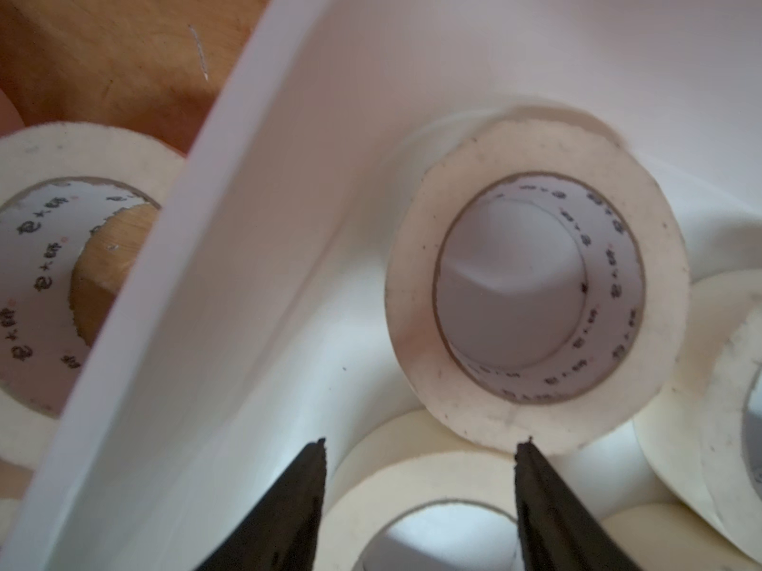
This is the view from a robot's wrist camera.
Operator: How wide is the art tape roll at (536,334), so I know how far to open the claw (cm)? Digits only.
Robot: 11.1
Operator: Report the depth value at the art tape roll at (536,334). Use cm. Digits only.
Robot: 15.3
